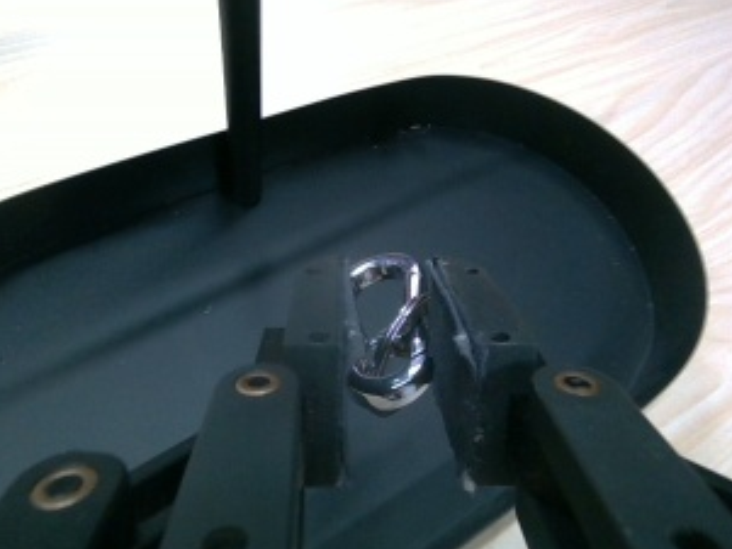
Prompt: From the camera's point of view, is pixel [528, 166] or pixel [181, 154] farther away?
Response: Pixel [528, 166]

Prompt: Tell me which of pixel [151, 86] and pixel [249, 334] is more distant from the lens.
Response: Pixel [151, 86]

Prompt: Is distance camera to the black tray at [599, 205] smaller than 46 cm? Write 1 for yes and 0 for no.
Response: 1

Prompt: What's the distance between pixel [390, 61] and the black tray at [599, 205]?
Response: Roughly 13.0 cm

